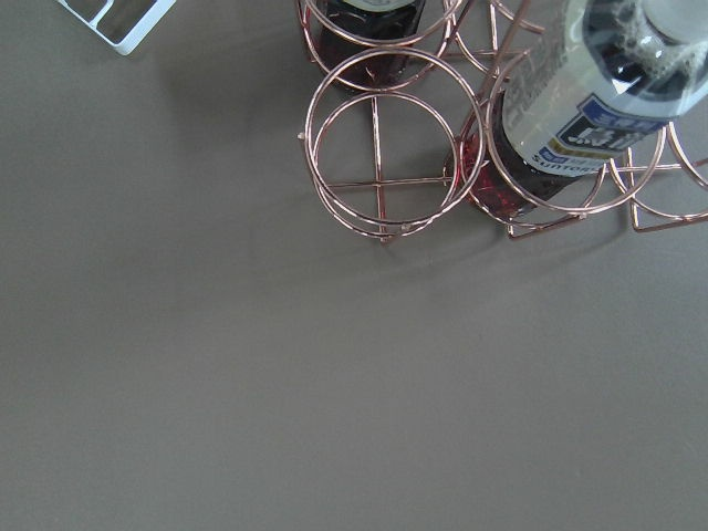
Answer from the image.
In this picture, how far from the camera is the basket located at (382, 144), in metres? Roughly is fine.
about 0.36 metres
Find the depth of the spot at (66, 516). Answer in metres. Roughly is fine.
about 0.34 metres
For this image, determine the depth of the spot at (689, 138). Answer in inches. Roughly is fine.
about 14 inches
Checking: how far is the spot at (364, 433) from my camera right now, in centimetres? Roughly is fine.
about 35 centimetres
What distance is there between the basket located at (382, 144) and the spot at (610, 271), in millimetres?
about 182 millimetres
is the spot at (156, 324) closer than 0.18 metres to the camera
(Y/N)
N
